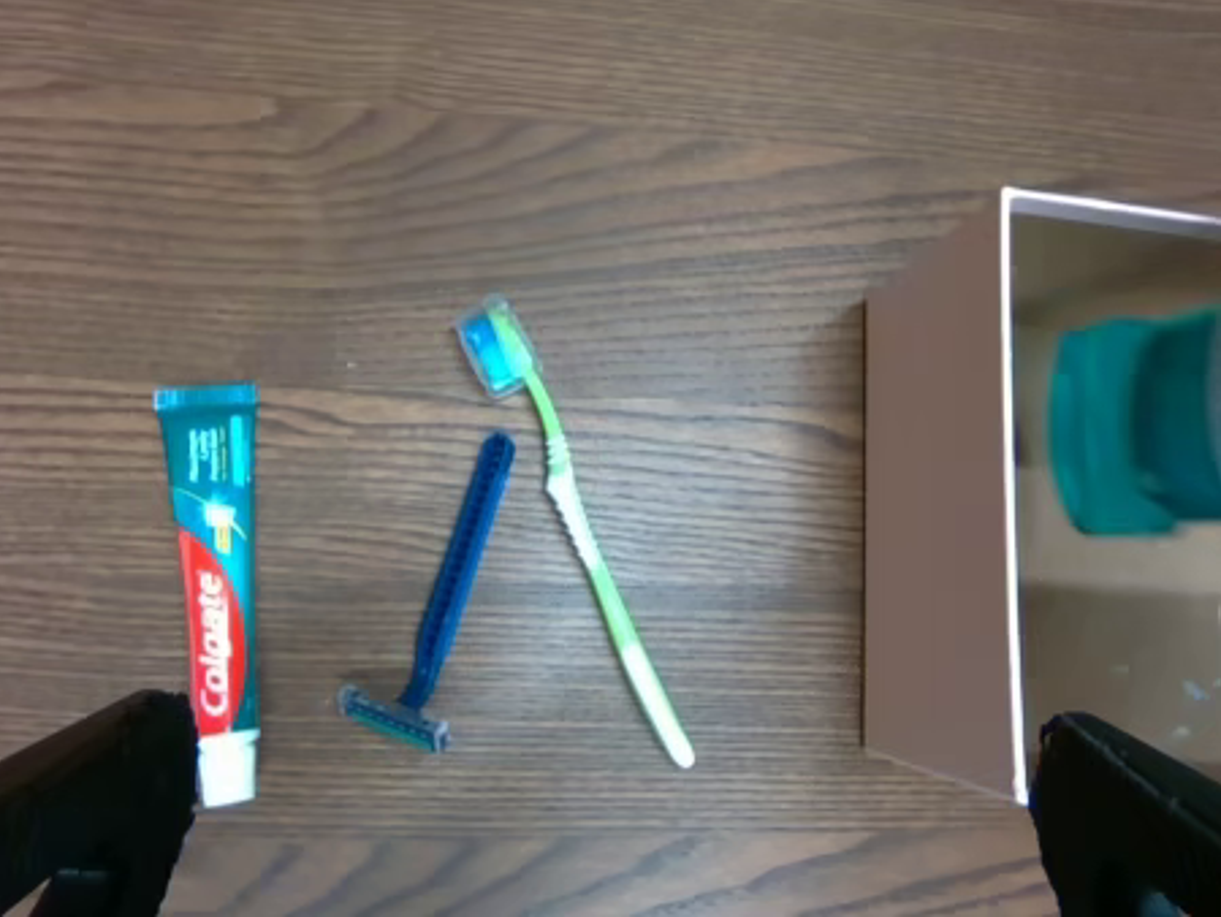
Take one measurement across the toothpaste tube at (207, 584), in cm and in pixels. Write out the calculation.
True size ≈ 14.5 cm
Endpoints: (206, 386), (209, 807)
Size in the image = √((209 − 206)² + (807 − 386)²) = 421 px
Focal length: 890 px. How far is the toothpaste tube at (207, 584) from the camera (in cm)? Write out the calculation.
Depth = focal length × true size ÷ size in the image = 890 × 14.5 ÷ 421 = 30.7 cm
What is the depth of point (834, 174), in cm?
38.8
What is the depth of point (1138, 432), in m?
0.27
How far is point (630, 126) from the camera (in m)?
0.38
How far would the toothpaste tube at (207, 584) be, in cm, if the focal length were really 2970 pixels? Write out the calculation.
Depth = focal length × true size ÷ size in the image = 2970 × 14.5 ÷ 421 = 102.3 cm
